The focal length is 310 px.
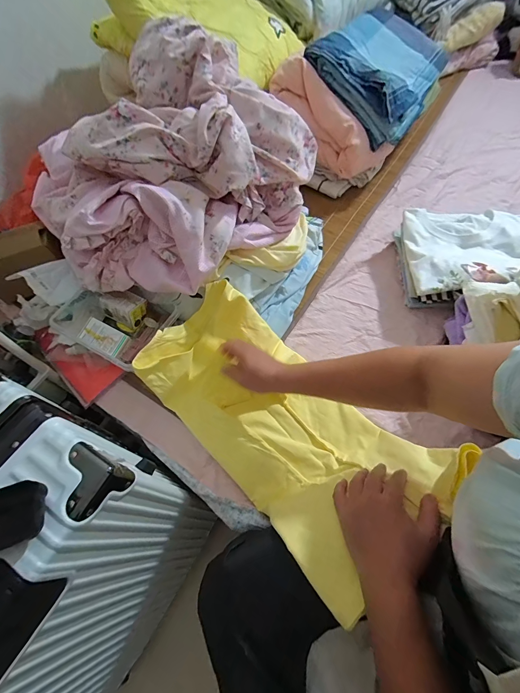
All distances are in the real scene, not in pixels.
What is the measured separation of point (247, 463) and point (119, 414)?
28.0 centimetres

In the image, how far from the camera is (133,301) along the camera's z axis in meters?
0.617

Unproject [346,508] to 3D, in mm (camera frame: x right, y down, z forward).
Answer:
(105, 197, 368)

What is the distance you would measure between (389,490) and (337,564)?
10.5 centimetres

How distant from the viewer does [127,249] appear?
55.0 cm

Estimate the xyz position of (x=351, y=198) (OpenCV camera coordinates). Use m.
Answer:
(0.257, -0.415, 0.864)

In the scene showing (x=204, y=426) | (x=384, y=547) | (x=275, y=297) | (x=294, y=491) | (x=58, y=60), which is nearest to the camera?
(x=384, y=547)

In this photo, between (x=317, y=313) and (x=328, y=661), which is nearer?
(x=328, y=661)

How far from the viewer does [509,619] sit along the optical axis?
0.200 m

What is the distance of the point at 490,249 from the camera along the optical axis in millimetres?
635

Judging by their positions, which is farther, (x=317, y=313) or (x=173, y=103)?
(x=317, y=313)

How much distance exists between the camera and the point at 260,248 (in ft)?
1.915

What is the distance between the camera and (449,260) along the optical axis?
61.7 cm

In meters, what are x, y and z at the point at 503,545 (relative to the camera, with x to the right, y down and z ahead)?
(0.169, 0.139, 0.211)

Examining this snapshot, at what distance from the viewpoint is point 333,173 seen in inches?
32.62

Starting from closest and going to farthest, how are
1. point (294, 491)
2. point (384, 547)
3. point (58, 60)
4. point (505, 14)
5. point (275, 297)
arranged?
1. point (384, 547)
2. point (294, 491)
3. point (275, 297)
4. point (58, 60)
5. point (505, 14)

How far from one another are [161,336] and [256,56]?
27.57 inches

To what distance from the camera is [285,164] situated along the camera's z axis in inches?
21.38

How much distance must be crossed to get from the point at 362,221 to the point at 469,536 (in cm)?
75.0

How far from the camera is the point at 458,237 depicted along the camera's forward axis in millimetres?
655

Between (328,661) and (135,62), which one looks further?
(135,62)

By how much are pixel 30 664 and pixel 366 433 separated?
1.687ft

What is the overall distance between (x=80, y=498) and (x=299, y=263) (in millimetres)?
577
